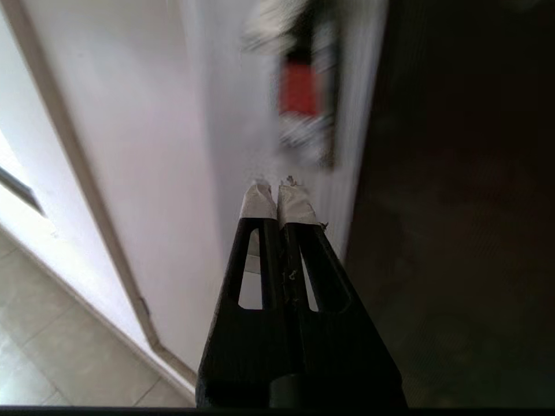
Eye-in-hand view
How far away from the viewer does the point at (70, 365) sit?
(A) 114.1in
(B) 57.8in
(B) 57.8in
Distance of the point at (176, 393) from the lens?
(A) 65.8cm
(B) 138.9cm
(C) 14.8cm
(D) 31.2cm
(B) 138.9cm
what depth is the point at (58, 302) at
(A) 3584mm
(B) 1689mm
(B) 1689mm
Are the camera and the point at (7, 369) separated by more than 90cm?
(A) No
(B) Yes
(B) Yes
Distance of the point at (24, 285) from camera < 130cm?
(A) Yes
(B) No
(B) No
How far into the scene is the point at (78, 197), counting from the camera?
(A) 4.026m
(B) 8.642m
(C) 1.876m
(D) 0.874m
(D) 0.874m
